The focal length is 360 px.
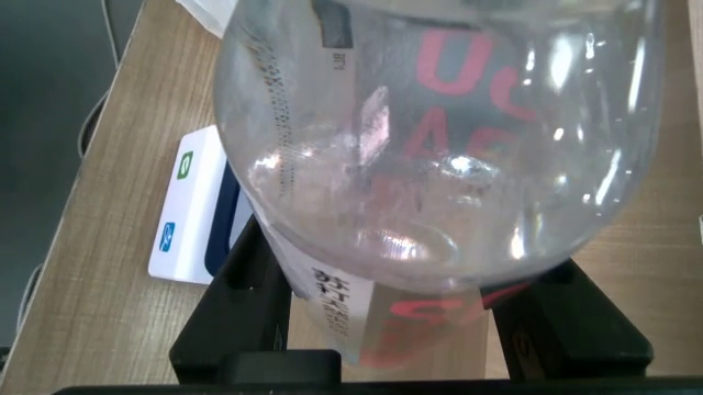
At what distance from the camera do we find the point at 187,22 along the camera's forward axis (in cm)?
27.0
